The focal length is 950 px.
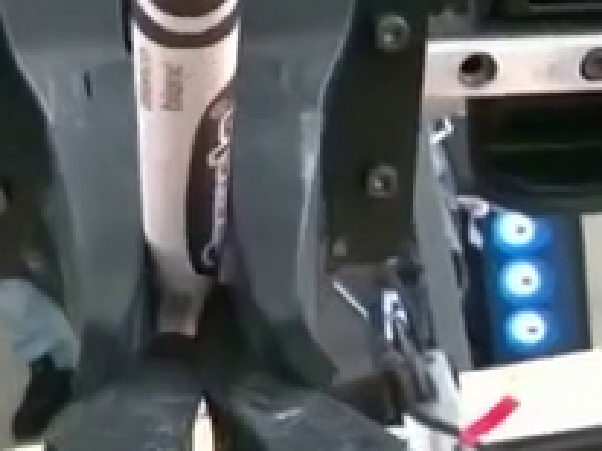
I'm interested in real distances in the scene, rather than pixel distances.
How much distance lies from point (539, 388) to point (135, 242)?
0.678 m

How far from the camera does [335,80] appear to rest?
5.62 inches

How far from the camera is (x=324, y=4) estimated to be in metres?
0.137

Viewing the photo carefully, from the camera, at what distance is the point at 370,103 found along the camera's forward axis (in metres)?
0.148

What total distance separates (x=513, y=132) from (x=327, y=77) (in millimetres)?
65

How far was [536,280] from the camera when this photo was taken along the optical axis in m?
2.070

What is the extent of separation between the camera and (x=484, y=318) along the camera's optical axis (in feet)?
6.968

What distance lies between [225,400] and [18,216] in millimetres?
67

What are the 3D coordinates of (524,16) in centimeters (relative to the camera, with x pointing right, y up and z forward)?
(3.7, 3.6, 17.2)

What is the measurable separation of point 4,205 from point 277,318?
6.7cm

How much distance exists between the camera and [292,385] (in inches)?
3.71

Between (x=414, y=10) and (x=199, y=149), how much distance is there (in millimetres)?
61

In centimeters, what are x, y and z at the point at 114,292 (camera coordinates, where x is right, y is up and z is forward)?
(-2.0, -0.7, 9.7)

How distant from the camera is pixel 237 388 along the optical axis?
0.312 feet

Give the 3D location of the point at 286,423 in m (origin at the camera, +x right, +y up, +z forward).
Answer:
(-0.002, -0.018, 0.085)

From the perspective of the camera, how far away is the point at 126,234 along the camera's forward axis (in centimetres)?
10.2

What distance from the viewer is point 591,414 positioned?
699 mm

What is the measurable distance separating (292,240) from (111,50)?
45mm
